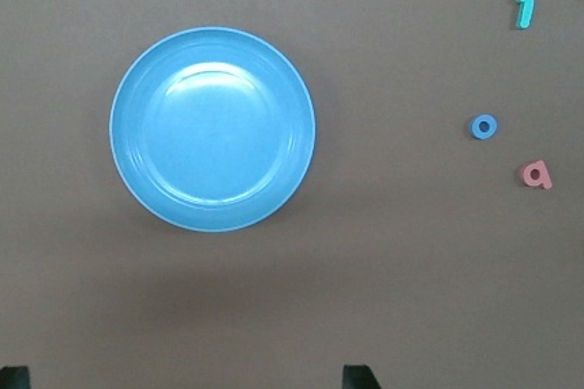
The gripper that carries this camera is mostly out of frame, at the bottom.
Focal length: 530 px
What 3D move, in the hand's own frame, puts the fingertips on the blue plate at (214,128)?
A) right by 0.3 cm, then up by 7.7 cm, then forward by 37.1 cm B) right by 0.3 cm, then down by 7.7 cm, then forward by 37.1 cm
A
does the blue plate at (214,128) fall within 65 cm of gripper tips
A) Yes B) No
A
